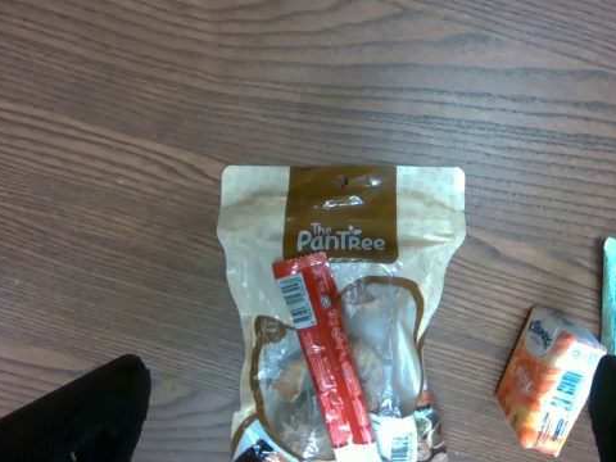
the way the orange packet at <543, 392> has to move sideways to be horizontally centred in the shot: left.
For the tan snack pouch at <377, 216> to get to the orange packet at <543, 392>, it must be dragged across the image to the right.
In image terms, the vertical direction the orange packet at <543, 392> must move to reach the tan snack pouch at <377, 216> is up.
